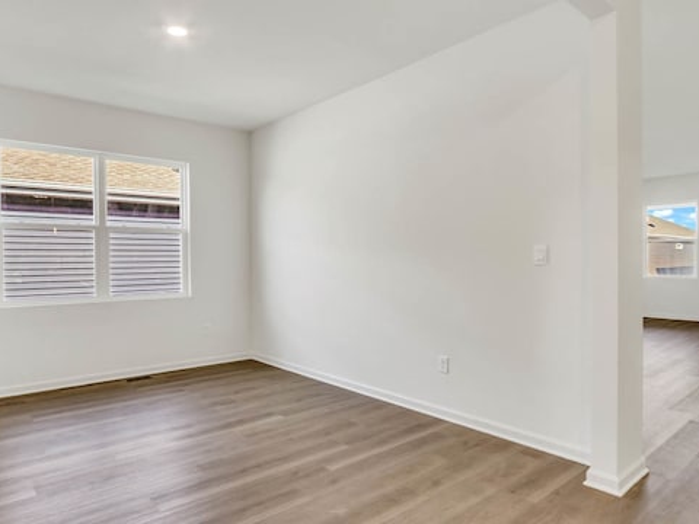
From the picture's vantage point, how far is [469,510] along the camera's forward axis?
232 centimetres

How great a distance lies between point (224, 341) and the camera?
551 centimetres

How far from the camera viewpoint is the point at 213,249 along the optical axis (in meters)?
5.40

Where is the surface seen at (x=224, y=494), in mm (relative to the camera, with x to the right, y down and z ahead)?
(-636, 1180, 2429)

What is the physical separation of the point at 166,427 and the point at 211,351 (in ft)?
6.70

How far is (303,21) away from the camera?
3.07 metres

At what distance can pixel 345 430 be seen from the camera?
3374 mm

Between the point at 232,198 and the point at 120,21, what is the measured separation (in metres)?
2.69

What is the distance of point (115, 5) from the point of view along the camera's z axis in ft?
9.19

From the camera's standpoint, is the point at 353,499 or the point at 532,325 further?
the point at 532,325

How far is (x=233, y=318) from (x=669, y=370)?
15.3 ft

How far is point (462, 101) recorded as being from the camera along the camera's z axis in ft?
11.3

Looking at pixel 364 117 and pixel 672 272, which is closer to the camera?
pixel 364 117

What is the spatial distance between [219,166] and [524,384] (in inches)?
155

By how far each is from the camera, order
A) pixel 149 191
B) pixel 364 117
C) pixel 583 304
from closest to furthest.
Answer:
pixel 583 304 < pixel 364 117 < pixel 149 191

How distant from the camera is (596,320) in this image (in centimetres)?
258

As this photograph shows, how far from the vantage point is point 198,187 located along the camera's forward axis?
5274 mm

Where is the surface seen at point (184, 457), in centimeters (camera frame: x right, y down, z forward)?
(-100, 118, 286)

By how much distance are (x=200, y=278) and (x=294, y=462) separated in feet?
9.79

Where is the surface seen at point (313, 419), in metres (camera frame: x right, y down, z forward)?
(-0.27, 1.17, 3.57)

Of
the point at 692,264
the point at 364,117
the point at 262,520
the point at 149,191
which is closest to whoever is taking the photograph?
the point at 262,520

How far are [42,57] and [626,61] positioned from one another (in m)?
3.85

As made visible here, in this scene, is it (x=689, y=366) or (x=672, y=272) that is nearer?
(x=689, y=366)
